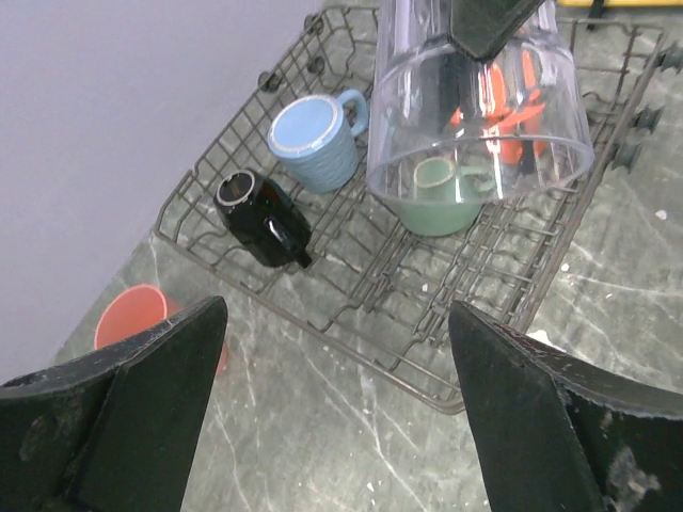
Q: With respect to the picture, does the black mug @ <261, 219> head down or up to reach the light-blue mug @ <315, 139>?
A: up
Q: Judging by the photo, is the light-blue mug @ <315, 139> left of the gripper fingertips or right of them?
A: left
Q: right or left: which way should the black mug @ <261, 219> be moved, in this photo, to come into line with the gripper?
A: right
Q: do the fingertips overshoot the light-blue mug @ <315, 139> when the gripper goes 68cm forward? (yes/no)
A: yes
